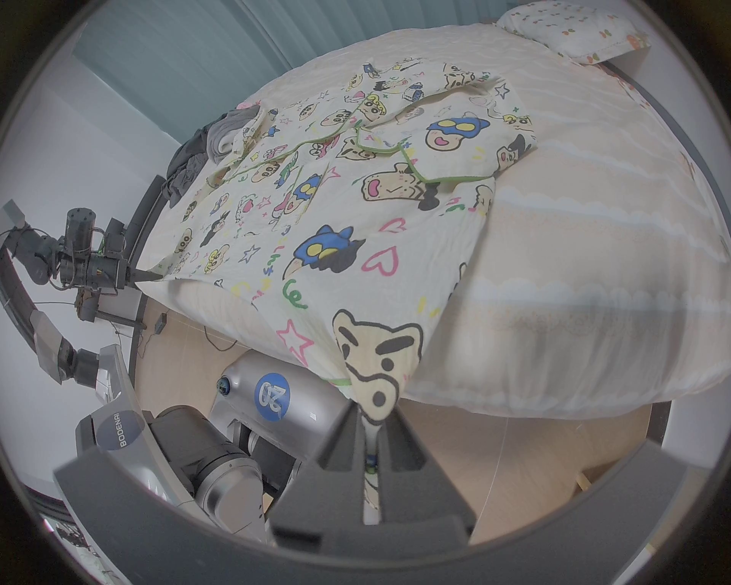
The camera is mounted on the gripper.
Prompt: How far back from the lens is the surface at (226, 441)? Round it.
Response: 22 cm

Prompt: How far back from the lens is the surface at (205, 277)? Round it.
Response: 18 cm

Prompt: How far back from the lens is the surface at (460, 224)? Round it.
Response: 10 cm

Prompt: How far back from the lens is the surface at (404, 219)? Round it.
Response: 12 cm

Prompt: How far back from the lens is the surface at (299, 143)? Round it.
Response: 24 cm

